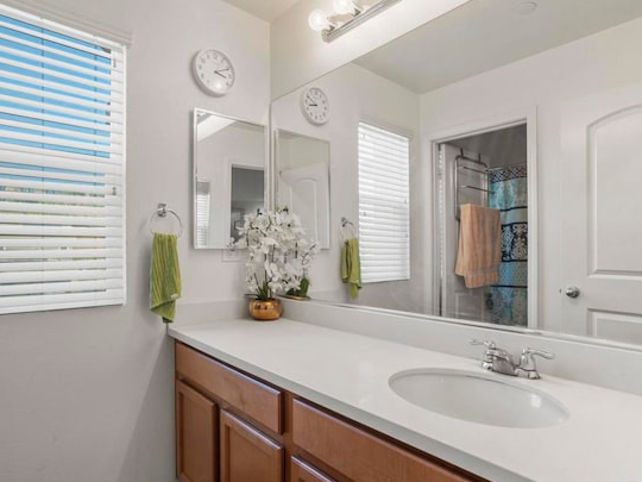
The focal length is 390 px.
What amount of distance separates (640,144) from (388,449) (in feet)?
3.22

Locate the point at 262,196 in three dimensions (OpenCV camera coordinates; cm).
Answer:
(-33, -24, 216)

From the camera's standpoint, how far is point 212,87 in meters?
1.96

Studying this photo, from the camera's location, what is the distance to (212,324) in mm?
1889

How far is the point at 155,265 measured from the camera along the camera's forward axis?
5.53 feet

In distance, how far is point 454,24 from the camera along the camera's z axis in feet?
4.65

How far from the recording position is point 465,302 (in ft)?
4.53

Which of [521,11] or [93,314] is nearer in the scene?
[521,11]

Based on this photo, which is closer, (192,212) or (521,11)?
(521,11)

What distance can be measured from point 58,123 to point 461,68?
5.09 ft

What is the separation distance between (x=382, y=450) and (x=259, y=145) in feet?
5.57

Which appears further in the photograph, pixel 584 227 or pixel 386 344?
pixel 386 344

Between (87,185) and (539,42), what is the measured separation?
1.72 meters

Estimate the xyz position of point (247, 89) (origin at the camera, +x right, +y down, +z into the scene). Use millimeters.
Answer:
(-396, -812, 2117)

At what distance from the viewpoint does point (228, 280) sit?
6.64ft

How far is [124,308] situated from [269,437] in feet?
2.94

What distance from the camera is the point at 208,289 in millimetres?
1945

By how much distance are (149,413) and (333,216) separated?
4.07ft

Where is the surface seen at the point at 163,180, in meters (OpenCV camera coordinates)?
(-0.74, -0.28, 1.82)

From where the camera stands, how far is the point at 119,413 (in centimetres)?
167

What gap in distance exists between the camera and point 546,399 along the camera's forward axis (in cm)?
99

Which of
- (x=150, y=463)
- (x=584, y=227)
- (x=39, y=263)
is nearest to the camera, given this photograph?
(x=584, y=227)

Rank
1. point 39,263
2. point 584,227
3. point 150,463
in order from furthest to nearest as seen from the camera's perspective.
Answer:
point 150,463, point 39,263, point 584,227
